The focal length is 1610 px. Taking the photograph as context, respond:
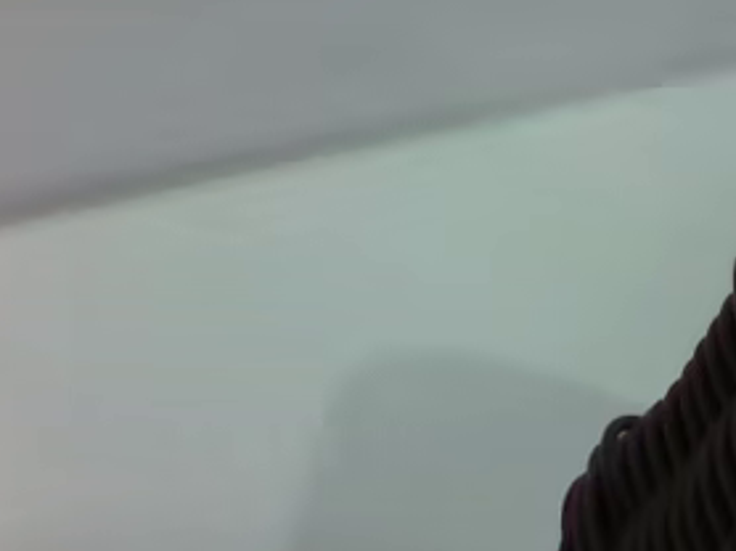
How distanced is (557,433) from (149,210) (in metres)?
0.145

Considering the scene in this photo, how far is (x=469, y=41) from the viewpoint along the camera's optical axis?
51.2 cm

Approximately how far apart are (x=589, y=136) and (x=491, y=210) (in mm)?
56

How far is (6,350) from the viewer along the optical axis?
0.469 meters

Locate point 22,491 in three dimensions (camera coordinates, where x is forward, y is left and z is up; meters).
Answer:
(0.441, 0.092, -0.057)

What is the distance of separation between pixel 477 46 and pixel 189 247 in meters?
0.112

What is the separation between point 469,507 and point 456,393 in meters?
0.039

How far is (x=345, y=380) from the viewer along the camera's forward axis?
47.9 centimetres

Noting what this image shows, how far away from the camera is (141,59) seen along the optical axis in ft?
1.505

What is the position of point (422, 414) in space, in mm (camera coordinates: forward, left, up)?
(476, -16, -41)

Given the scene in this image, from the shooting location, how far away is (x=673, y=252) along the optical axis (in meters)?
0.537

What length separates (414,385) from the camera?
0.482 m

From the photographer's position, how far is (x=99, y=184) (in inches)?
19.91

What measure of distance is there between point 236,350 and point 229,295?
0.068ft

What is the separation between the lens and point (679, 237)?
54.1cm

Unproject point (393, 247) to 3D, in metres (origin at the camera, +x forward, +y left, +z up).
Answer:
(0.516, -0.008, 0.009)

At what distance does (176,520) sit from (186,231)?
0.102 m

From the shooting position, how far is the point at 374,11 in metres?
0.481
